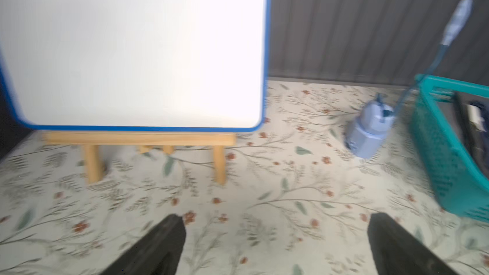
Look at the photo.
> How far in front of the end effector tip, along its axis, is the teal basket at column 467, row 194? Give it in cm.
The teal basket at column 467, row 194: 12.6 centimeters.
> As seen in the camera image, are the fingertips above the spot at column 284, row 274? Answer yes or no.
Yes.
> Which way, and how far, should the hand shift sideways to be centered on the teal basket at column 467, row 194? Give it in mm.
Best guess: 263 millimeters to the right.
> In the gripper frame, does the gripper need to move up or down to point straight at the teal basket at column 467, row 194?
Move the gripper down.
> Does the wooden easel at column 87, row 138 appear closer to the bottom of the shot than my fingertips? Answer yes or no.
No.
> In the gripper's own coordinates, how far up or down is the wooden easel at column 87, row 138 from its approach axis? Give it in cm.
Move 5.0 centimeters down.
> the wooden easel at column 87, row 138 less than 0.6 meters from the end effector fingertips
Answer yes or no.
yes
